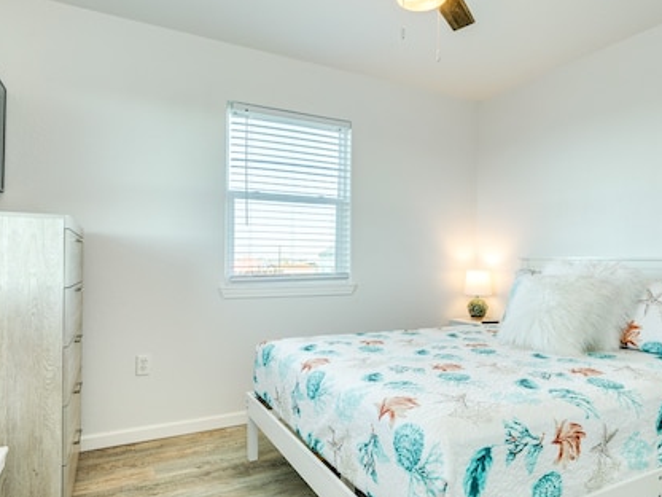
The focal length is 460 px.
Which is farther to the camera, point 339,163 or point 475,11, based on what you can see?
point 339,163

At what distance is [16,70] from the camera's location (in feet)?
8.69

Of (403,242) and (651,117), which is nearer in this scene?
(651,117)

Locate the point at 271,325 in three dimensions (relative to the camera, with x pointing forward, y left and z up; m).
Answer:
(3.20, 0.41, -0.54)

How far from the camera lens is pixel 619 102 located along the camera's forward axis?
9.34ft

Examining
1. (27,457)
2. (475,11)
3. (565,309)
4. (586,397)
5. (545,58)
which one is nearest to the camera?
(586,397)

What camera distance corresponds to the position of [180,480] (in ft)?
7.60

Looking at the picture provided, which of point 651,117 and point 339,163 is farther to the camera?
point 339,163

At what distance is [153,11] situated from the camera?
277cm

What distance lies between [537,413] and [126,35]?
2988mm

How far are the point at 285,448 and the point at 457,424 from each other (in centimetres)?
102

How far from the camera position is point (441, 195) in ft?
12.6

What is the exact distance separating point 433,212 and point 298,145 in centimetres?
128

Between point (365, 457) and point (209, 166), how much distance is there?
222 centimetres

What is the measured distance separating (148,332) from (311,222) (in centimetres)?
129

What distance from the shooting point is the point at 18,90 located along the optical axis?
2652 millimetres

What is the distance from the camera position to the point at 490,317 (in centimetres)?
379

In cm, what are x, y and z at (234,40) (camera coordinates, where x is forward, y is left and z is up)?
(307, 61, 135)

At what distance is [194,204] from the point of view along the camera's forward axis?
3012mm

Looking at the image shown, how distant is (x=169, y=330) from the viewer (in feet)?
9.62

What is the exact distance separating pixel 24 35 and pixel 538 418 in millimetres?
3136

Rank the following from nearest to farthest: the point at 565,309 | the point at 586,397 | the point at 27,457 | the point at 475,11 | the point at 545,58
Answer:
the point at 586,397, the point at 27,457, the point at 565,309, the point at 475,11, the point at 545,58

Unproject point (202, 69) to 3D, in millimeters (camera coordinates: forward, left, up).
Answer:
(3046, 812, 1148)
